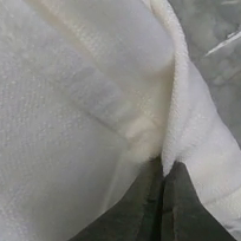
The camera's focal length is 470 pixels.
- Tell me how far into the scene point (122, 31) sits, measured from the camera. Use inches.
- It's about 5.6 in away.
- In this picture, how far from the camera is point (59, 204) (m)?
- I'd estimate 0.152 m.
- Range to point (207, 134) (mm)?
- Approximately 153 mm.
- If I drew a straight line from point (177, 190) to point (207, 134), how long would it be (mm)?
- About 44 mm apart.
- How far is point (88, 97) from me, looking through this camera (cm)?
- Point (88, 97) sits about 14.4 cm away.
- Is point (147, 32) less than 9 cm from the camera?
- No
